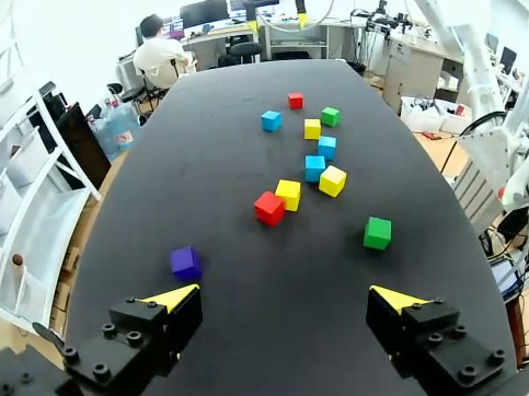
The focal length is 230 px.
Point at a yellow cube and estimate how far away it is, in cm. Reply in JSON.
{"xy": [288, 189], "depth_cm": 32.2}
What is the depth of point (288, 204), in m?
0.324
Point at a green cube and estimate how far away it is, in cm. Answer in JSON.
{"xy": [378, 228], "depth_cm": 27.6}
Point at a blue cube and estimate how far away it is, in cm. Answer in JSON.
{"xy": [314, 164], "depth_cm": 35.3}
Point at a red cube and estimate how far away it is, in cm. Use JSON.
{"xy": [268, 206], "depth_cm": 30.5}
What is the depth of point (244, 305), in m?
0.250
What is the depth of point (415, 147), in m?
0.430
